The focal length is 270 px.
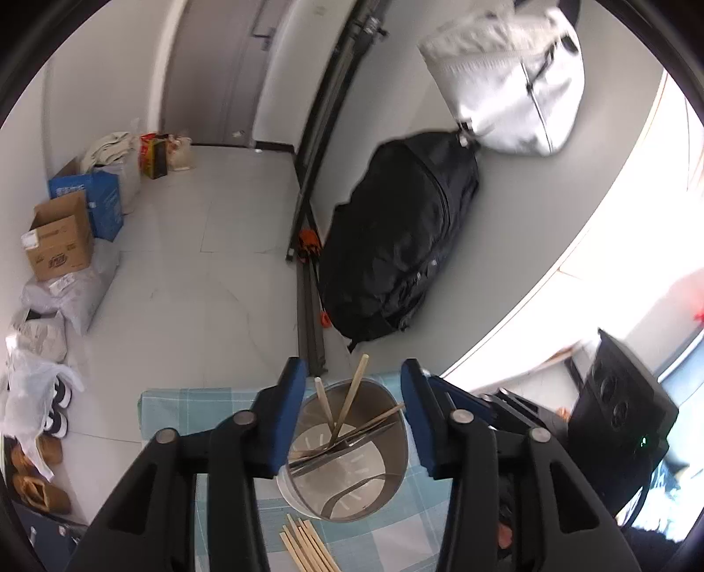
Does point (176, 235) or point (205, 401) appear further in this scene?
point (176, 235)

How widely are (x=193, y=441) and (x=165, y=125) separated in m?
2.56

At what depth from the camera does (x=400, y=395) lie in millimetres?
406

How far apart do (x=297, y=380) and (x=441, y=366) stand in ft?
1.57

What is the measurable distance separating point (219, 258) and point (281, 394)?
1.09 meters

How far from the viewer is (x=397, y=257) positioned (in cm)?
43.8

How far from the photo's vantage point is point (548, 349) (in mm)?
865

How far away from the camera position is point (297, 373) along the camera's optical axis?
0.351 ft

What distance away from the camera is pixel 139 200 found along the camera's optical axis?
3.530ft

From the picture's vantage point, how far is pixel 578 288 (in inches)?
17.08

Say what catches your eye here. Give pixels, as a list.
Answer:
- metal holder (348, 458)

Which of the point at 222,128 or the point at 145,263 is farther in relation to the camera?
the point at 222,128

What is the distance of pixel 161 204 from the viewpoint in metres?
1.12

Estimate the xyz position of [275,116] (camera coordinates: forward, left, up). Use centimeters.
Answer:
(179.4, 62.2, 151.4)

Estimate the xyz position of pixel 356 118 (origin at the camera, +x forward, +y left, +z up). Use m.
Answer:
(0.915, -0.021, 0.732)

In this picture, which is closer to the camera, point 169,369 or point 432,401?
point 432,401

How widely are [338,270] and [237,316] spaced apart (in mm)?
493

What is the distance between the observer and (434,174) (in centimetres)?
37.5
